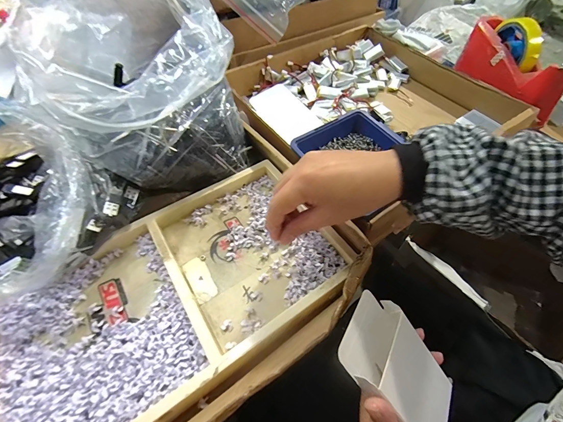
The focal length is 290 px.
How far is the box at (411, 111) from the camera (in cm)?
47.9
